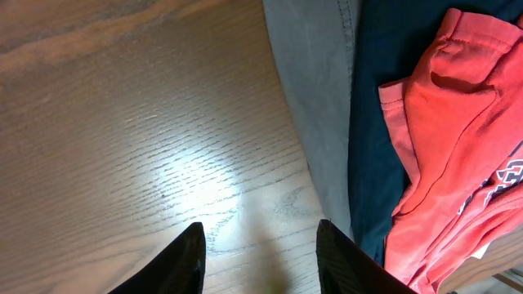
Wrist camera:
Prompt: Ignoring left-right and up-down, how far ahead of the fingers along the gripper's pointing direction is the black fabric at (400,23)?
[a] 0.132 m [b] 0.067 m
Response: a

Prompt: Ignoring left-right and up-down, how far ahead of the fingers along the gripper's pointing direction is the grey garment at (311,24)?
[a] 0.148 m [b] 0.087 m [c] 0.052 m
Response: a

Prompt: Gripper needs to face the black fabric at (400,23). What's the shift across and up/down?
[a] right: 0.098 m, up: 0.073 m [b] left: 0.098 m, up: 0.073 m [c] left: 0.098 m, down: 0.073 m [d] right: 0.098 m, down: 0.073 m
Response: a

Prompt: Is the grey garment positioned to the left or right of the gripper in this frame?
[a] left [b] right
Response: b

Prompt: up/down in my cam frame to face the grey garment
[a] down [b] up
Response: b

